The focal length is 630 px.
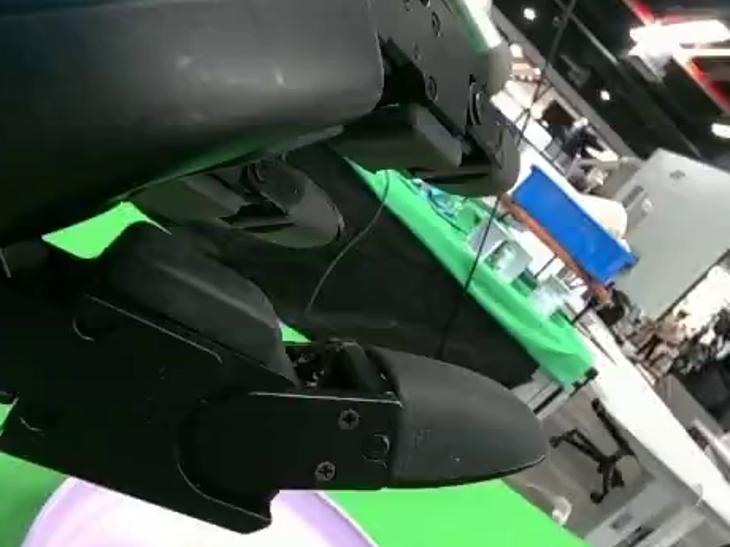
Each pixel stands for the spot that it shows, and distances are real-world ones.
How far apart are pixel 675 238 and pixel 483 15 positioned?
2.247ft

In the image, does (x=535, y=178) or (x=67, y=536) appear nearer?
(x=67, y=536)

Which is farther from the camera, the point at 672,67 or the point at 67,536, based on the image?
the point at 672,67

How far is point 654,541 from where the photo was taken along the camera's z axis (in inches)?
80.65

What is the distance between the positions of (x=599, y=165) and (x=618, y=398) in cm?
523.1

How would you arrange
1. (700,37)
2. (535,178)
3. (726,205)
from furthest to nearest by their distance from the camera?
(700,37), (726,205), (535,178)

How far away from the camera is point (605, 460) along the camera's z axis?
3.53m

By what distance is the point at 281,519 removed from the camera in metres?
0.31

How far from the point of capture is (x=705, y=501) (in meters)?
1.05

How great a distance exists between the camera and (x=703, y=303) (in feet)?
17.46

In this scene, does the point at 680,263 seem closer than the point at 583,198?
No

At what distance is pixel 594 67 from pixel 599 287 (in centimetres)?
556.2

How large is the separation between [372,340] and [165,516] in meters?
0.74

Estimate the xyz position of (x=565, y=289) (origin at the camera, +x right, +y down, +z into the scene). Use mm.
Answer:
(335, 26, 1029)

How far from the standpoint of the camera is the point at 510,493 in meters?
0.58

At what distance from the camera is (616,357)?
1.51 m

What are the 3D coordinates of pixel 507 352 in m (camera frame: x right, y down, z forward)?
(0.230, 0.129, 1.002)

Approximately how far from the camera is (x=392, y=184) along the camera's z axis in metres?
0.94

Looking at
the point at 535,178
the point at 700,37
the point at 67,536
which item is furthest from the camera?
the point at 700,37

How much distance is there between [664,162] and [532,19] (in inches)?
192.14

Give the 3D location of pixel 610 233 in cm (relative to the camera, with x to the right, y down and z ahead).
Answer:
(41.5, -6.8, 104.0)

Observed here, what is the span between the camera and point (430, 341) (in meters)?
1.00

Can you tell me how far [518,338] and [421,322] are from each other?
6.15 inches
